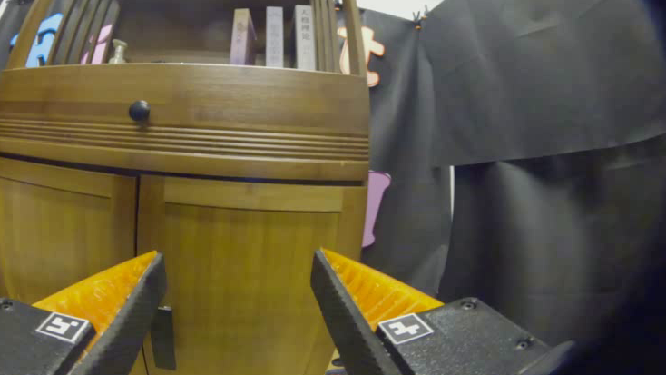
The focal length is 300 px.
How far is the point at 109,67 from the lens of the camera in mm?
251

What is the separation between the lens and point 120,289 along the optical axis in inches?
3.57

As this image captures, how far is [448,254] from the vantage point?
3.400 feet

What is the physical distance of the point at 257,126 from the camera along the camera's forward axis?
0.313m

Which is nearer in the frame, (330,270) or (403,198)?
(330,270)

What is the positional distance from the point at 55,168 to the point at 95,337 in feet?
1.074

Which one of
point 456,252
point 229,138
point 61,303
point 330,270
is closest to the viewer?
point 61,303

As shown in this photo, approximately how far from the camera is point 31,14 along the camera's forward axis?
0.642 feet

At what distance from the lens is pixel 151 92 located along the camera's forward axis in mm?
272

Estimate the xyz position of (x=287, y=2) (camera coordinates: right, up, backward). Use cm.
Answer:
(-9.1, 58.7, -66.4)

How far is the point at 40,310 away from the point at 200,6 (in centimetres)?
89.9

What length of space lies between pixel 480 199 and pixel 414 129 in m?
0.418

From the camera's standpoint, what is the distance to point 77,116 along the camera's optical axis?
0.240m

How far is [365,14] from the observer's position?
3.534 ft

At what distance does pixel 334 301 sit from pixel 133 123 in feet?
0.995

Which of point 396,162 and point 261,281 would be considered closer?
point 261,281

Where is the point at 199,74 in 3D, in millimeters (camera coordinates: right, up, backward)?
(-152, 151, -289)

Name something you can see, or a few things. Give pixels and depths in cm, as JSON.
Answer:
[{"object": "shoe cabinet", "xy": [179, 171], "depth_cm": 28.7}, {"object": "round black knob", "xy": [140, 112], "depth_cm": 25.7}, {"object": "dark handle", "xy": [162, 351], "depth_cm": 30.2}]
